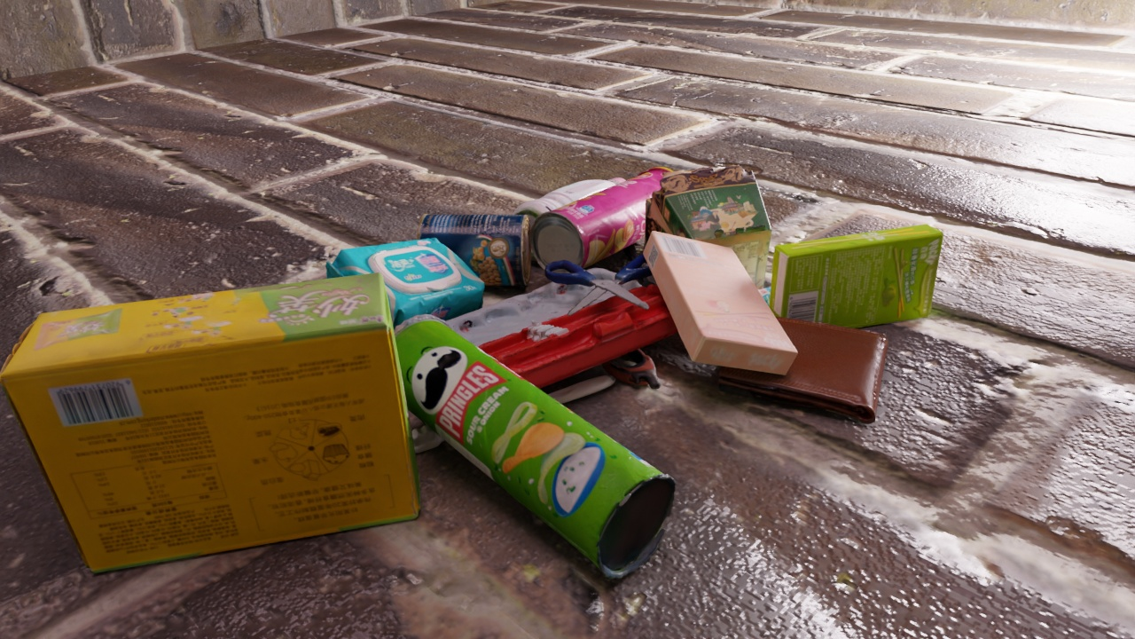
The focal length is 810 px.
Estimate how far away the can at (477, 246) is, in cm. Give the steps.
Edges: (418, 236), (528, 236)
True size across the line of sight ≈ 11.5 cm
Size in the image = 528 - 418 = 110 px
Distance = focal length * true size / size in the image = 810 * 11.5 / 110 = 84.7 cm
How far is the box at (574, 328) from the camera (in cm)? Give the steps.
Edges: (473, 343), (654, 284)
True size across the line of sight ≈ 16.7 cm
Size in the image = sqrt((654 - 473)^2 + (343 - 284)^2) = 190 px
Distance = focal length * true size / size in the image = 810 * 16.7 / 190 = 71.2 cm
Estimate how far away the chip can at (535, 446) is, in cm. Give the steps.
Edges: (397, 352), (662, 534)
True size across the line of sight ≈ 21.8 cm
Size in the image = sqrt((662 - 397)^2 + (534 - 352)^2) = 321 px
Distance = focal length * true size / size in the image = 810 * 21.8 / 321 = 55.0 cm
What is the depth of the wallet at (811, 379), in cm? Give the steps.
Edges: (718, 370), (875, 413)
True size across the line of sight ≈ 13.5 cm
Size in the image = sqrt((875 - 718)^2 + (413 - 370)^2) = 163 px
Distance = focal length * true size / size in the image = 810 * 13.5 / 163 = 67.1 cm
